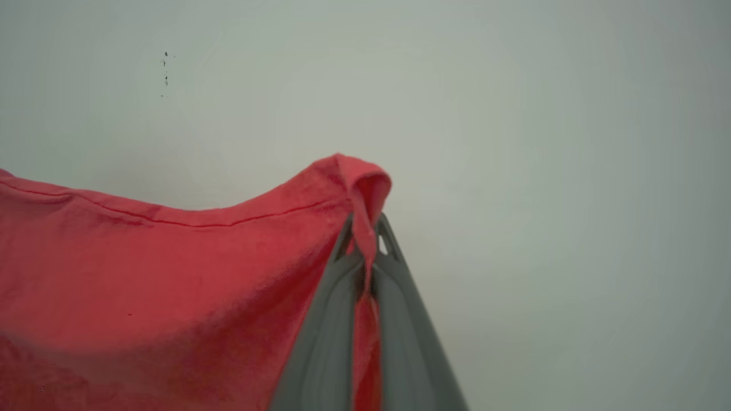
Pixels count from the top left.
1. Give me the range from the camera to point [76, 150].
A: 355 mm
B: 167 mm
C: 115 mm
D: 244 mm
A: 355 mm
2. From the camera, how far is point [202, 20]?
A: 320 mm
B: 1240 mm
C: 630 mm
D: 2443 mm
A: 320 mm
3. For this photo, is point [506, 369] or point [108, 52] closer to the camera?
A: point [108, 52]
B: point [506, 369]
A: point [108, 52]
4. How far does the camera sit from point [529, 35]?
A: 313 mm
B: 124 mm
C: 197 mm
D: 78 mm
A: 313 mm
